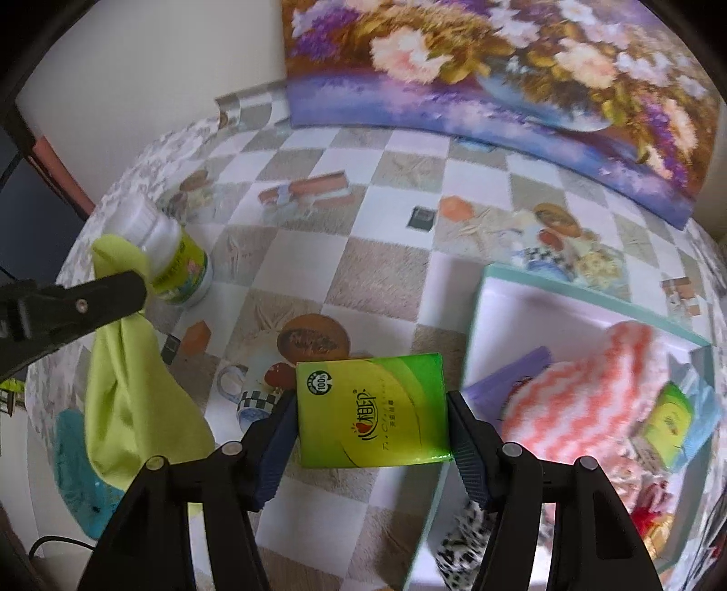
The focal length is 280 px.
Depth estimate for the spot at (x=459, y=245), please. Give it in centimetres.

~21.0 centimetres

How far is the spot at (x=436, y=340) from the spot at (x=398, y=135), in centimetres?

~24.8 centimetres

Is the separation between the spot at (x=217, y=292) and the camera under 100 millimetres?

no

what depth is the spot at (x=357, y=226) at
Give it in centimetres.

~22.7 centimetres

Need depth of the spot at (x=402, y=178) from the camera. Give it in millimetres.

~245 millimetres

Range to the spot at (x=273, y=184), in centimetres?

~26.3 centimetres

